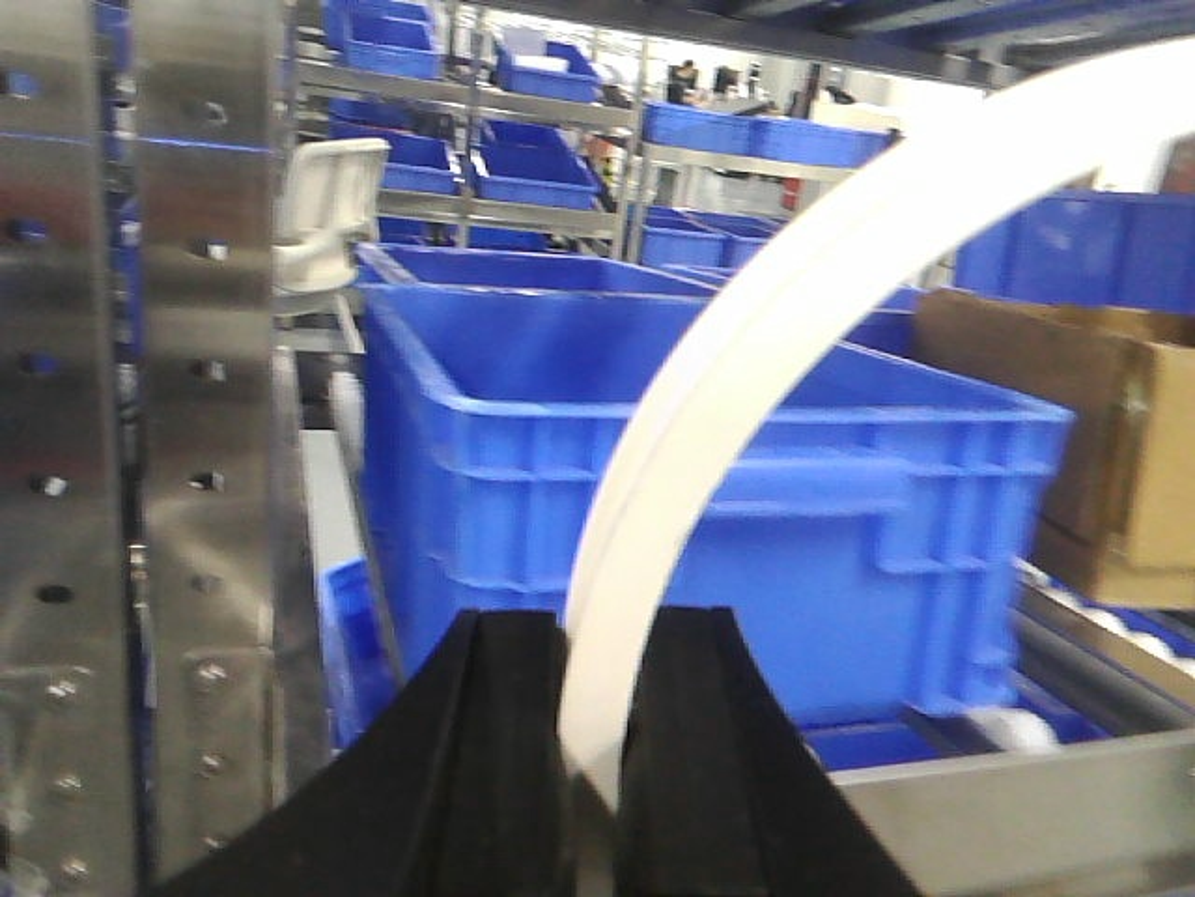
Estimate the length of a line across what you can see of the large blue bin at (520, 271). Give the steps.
Actual size: about 35.3 cm
Endpoints: (362, 262), (694, 281)
Size in pixels = sqrt((694 - 362)^2 + (281 - 262)^2) = 333 px
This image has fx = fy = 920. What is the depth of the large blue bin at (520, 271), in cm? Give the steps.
Depth = focal length * actual size / size in pixels = 920 * 35.3 / 333 = 97.5 cm
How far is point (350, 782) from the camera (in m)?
0.080
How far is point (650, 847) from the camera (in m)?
0.077
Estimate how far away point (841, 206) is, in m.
0.102
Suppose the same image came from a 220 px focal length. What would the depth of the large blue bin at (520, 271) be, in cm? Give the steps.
Depth = focal length * actual size / size in pixels = 220 * 35.3 / 333 = 23.3 cm
